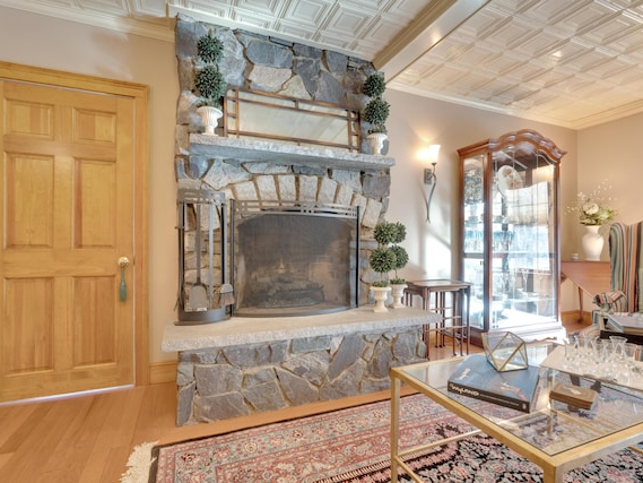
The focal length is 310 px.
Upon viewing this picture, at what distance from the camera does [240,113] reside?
2264 mm

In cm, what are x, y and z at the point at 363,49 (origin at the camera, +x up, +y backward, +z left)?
(156, -252, -33)

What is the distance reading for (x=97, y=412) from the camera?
1.83 meters

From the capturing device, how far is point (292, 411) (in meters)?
1.88

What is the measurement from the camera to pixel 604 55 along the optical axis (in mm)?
2690

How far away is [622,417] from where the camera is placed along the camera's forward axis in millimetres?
1029

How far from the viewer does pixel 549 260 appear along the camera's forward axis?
3446 mm

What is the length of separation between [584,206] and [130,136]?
15.5 ft

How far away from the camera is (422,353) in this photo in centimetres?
238

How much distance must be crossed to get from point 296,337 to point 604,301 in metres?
2.31

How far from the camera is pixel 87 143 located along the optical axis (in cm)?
202

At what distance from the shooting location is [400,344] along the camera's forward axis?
228cm

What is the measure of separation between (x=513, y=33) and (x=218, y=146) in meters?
2.35

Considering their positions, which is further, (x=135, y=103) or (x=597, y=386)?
(x=135, y=103)

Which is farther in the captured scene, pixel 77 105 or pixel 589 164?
pixel 589 164

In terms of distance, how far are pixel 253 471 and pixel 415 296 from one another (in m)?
2.17

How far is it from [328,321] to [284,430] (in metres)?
0.68

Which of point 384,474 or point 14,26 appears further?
point 14,26

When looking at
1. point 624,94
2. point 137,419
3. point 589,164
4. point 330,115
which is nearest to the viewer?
point 137,419

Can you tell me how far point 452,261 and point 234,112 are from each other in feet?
8.45

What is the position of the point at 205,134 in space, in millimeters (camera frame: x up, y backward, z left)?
(709, -2006, 773)

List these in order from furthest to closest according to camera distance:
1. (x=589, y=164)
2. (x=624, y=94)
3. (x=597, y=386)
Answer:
(x=589, y=164) → (x=624, y=94) → (x=597, y=386)

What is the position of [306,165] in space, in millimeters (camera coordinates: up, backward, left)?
(597, -2427, 122)
